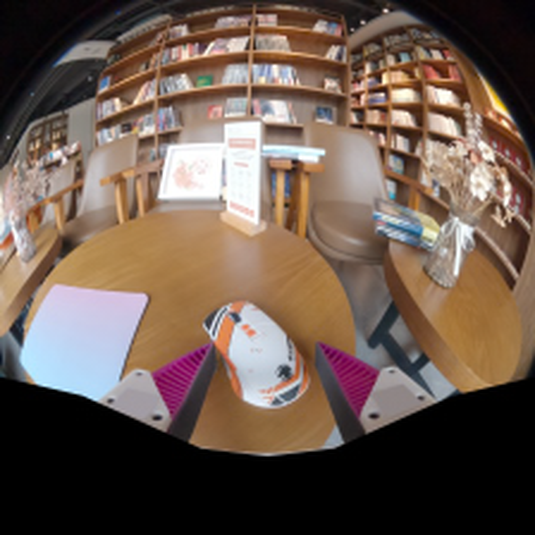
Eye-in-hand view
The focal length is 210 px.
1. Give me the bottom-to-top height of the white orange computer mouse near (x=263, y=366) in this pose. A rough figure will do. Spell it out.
four centimetres
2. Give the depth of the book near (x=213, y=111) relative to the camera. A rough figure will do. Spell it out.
one hundred fifty-two centimetres
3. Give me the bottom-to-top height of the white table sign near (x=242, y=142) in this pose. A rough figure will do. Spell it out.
twenty centimetres
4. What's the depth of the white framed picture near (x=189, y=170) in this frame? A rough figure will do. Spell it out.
eighty-four centimetres
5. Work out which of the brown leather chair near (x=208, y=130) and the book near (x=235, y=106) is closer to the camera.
the brown leather chair
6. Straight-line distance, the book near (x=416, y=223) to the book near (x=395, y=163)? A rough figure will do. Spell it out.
two hundred fifty centimetres
